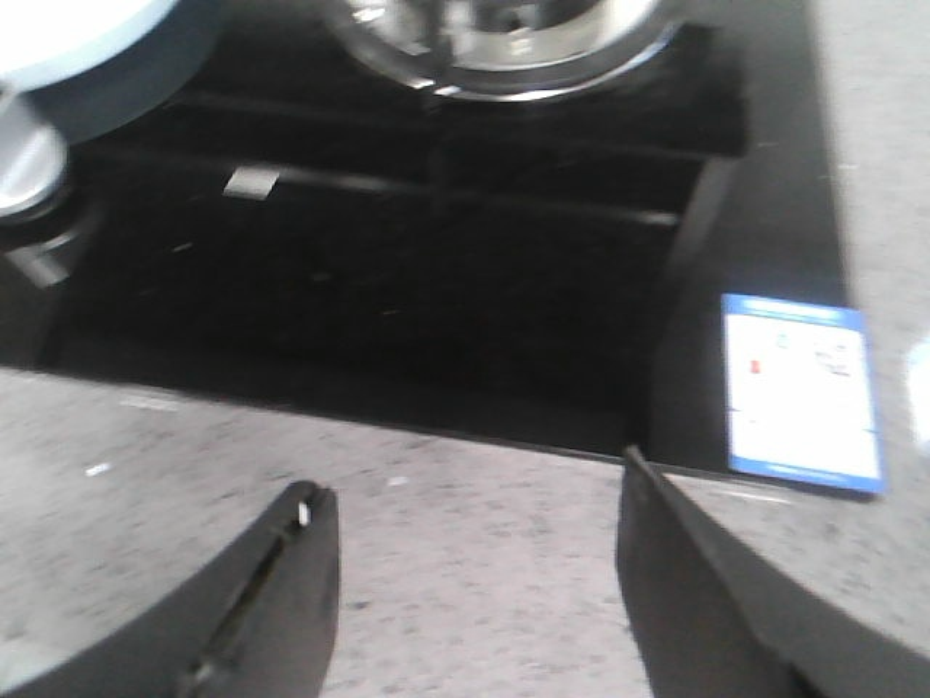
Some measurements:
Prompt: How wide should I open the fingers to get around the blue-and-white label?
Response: 4.9 cm

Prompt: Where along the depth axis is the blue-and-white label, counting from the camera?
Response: 24.4 cm

